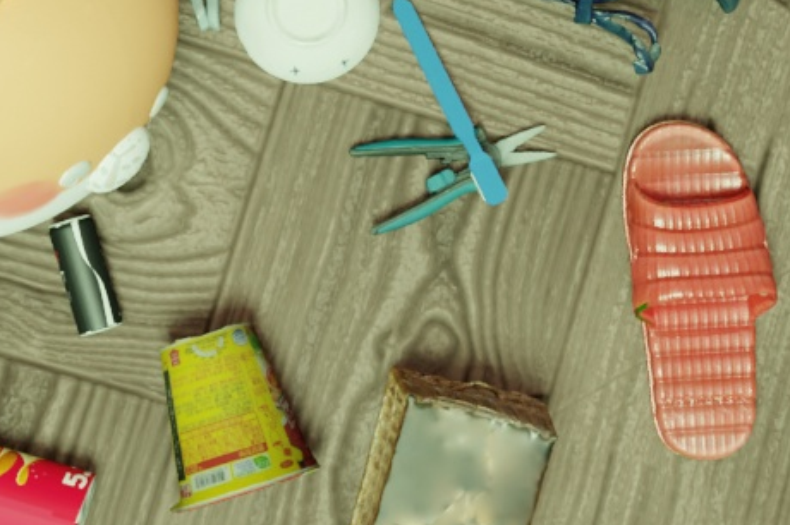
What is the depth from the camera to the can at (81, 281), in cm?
110.2
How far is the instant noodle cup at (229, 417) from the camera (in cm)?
108.2
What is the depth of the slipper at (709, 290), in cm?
112.3
